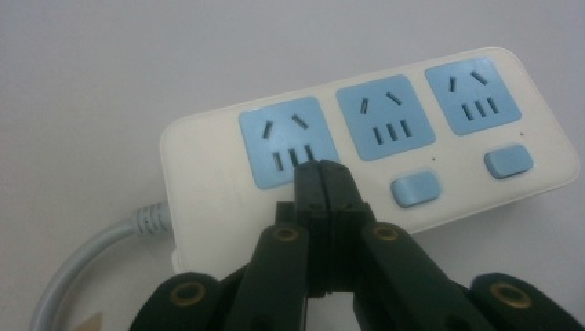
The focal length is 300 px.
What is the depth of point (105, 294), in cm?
12.8
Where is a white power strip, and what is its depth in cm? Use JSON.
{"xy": [439, 127], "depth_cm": 12.6}
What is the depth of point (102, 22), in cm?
17.0
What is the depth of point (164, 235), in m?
0.137
